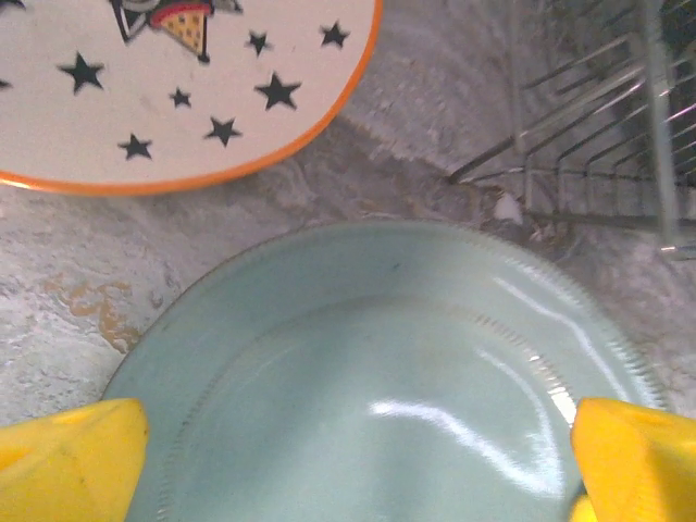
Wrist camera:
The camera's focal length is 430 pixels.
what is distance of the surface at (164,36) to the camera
It's roughly 0.167 m from the lens.
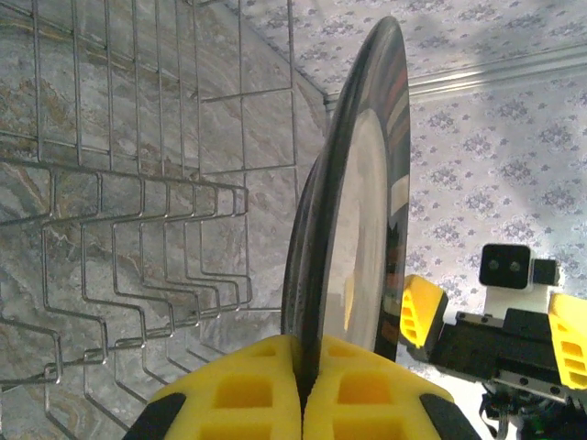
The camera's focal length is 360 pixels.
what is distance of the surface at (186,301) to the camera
It's roughly 0.372 m from the lens.
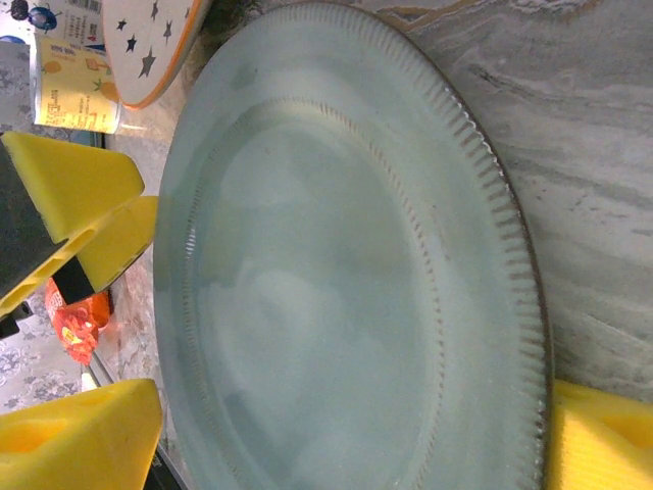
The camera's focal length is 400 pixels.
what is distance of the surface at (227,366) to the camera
It's roughly 0.208 m from the lens.
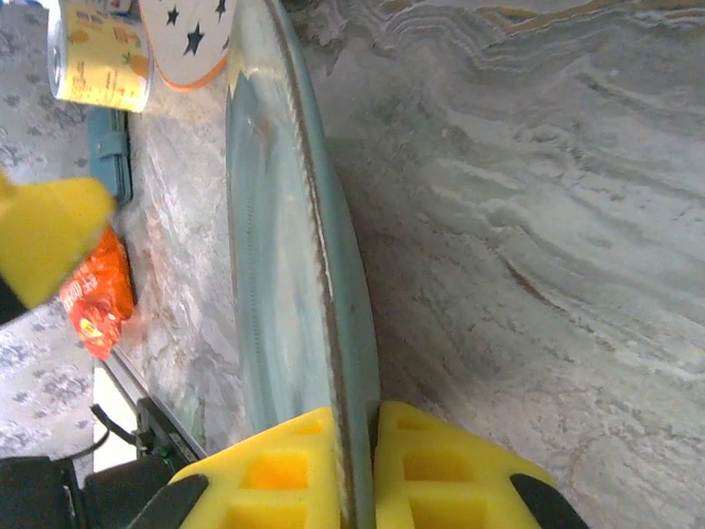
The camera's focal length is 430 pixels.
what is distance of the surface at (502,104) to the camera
It's roughly 0.134 m from the lens.
